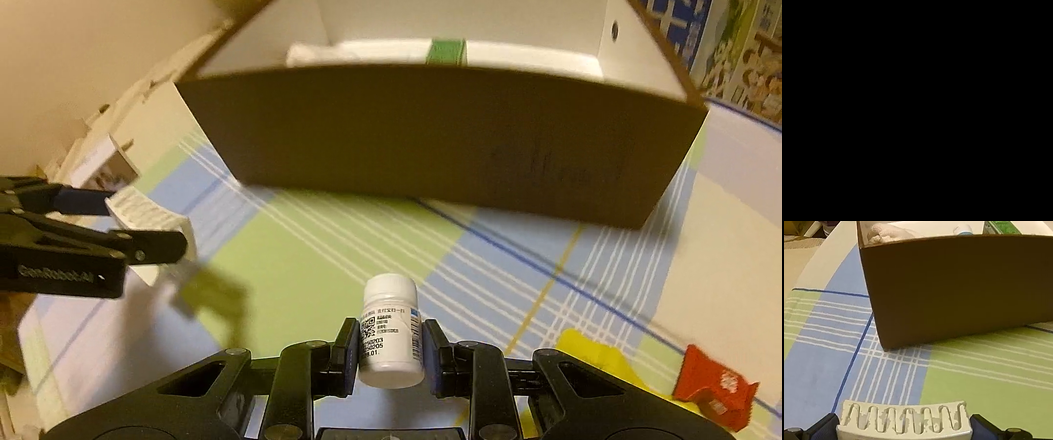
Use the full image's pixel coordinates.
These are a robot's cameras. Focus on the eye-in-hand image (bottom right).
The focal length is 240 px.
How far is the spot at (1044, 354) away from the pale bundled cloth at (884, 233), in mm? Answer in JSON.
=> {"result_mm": 218}
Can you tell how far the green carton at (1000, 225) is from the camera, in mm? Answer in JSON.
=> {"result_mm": 277}
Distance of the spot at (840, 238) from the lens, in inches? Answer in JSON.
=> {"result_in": 14.2}
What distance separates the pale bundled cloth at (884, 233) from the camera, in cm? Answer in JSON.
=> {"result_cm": 26.2}
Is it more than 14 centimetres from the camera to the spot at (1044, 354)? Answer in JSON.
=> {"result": true}
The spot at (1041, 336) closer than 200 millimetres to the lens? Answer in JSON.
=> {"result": false}
